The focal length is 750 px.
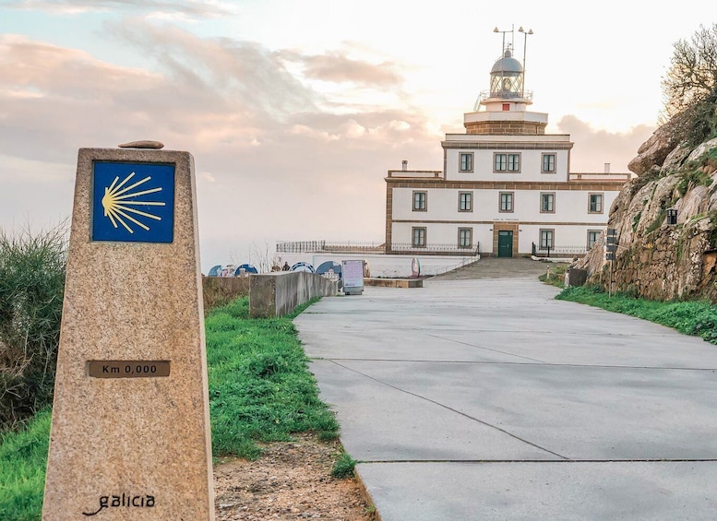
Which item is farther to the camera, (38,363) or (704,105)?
(704,105)

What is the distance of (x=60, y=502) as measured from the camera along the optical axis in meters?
3.06

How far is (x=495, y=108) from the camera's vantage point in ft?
203

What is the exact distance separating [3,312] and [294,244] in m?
51.1

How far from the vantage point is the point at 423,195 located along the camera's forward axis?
59.2 meters

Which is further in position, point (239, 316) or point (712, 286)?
point (712, 286)

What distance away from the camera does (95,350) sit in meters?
3.09

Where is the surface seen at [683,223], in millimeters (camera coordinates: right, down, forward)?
(7472, -849, 17328)

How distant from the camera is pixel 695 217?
16.8 meters

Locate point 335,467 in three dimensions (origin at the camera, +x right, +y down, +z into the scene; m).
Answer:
(-0.13, 1.18, 4.27)

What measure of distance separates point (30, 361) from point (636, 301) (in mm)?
14347

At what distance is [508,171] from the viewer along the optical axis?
59344 mm

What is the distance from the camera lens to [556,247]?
193ft

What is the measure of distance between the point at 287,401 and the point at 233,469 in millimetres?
1401

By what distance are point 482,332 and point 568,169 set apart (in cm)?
5050

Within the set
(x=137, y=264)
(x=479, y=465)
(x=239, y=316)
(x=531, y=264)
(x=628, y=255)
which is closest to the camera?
(x=137, y=264)

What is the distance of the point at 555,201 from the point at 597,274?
35872 mm

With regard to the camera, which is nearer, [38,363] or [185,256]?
[185,256]

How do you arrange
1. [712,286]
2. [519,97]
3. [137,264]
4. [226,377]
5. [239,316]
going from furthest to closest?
[519,97] > [712,286] > [239,316] > [226,377] > [137,264]

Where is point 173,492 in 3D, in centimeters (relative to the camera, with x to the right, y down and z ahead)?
(-76, 96, 310)

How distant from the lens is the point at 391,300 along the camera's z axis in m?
22.6

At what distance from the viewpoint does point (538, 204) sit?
59.1 m

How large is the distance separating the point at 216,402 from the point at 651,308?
1271cm
